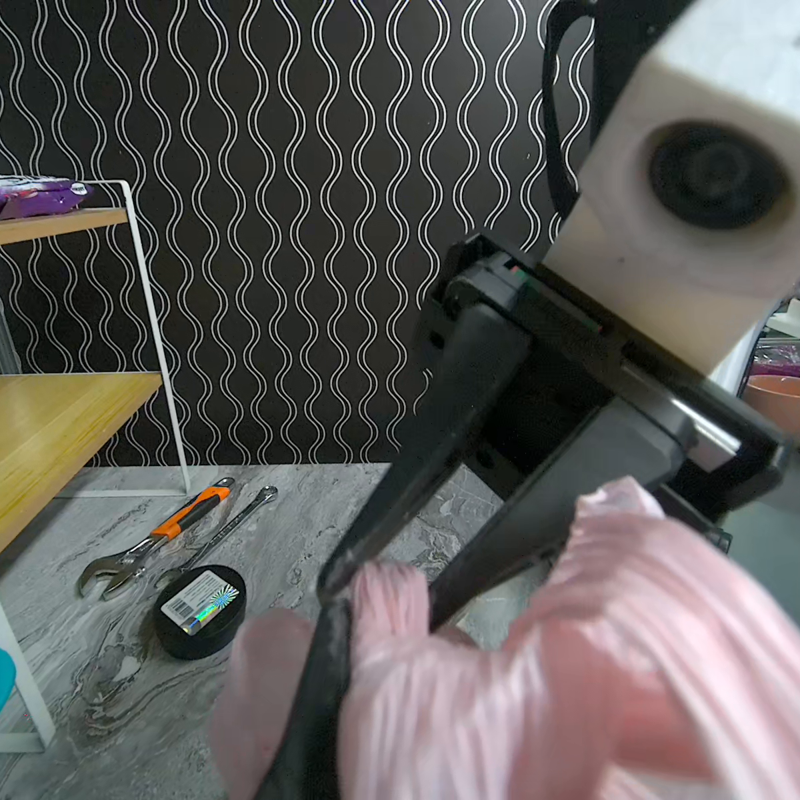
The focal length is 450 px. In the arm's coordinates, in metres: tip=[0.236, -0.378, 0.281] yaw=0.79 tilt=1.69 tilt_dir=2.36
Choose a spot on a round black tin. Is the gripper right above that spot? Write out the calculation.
Round black tin: at (199, 614)
Spot straight below the gripper: (353, 632)
Error right in the image ≈ -0.148 m
Error up in the image ≈ 0.239 m
Image right, in the arm's axes = (cos(yaw), sin(yaw)) = (cos(0.79), sin(0.79)) = (0.704, 0.710)
Image up, in the arm's axes = (-sin(yaw), cos(yaw)) = (-0.710, 0.704)
Move = error right × image right + error up × image up = -0.148 × (0.704, 0.710) + 0.239 × (-0.710, 0.704) = (-0.274, 0.063) m
Target = tip + move = (0.236, -0.378) + (-0.274, 0.063) = (-0.038, -0.315) m
Length of the move = √((-0.274)² + 0.063²) = 0.281 m
Lined up (within 0.02 m)? 0.281 ≥ 0.02, so no
